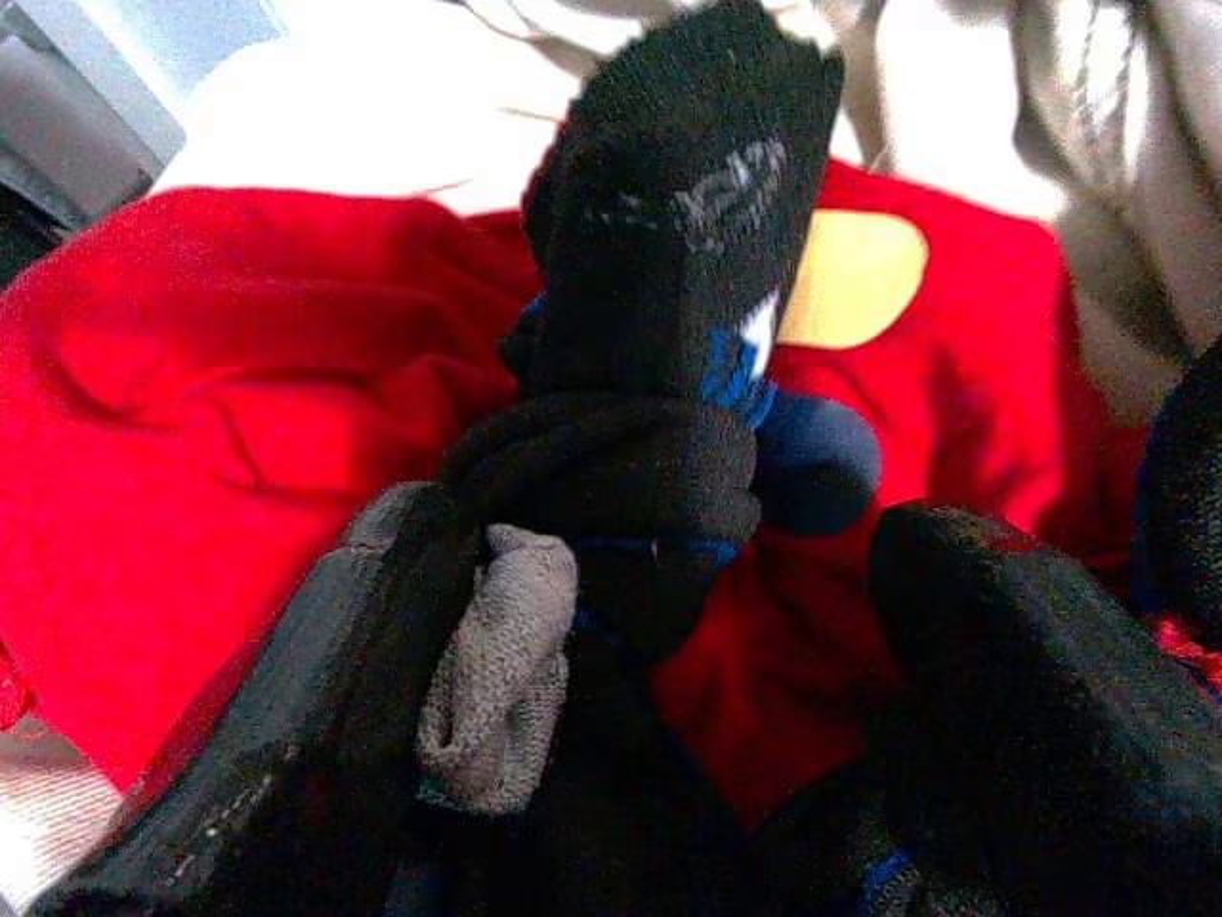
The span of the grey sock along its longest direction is 3.4 cm.
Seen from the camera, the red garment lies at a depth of 11.7 cm.
